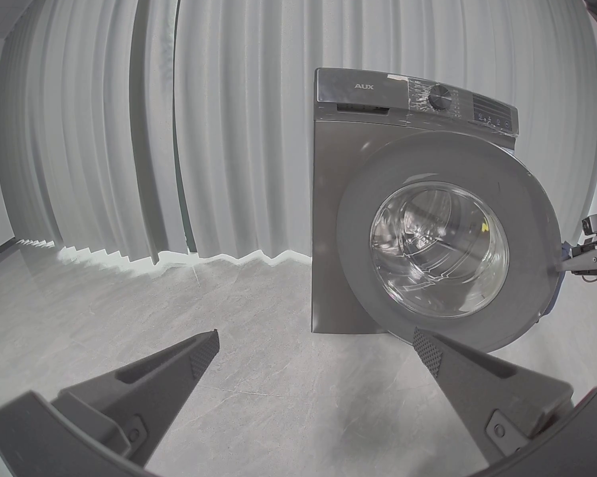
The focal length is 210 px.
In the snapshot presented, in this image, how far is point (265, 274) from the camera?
3.642 feet

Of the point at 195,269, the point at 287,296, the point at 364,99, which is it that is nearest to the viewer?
the point at 364,99

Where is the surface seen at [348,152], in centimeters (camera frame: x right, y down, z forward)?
(11.6, -20.0, 45.1)

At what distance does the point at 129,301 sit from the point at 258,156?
0.984 meters

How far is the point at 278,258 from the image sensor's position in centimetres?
123.0

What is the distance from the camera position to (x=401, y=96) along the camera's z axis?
14.70 inches

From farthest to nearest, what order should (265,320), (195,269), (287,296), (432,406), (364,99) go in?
(195,269) > (287,296) > (265,320) > (432,406) > (364,99)

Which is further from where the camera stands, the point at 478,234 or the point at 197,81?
the point at 197,81

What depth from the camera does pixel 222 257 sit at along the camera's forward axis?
4.083 ft

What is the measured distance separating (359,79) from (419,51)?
30.19 inches

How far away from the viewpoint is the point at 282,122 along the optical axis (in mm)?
920

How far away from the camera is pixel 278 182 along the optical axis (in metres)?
1.058

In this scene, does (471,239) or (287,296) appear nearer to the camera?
(471,239)

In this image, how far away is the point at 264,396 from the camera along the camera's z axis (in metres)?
0.535

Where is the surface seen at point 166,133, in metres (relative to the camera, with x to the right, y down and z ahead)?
(-0.686, -0.528, 0.886)

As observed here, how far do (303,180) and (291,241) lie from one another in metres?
0.366

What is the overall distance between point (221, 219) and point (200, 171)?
28.6 centimetres

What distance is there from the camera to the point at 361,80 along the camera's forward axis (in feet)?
1.224

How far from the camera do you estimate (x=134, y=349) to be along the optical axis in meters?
0.632

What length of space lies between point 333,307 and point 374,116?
1.865 ft

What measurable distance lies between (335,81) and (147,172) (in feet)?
3.493

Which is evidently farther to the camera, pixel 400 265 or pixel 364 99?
pixel 400 265

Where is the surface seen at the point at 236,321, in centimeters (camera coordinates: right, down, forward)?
(-25.7, 34.3, 80.8)
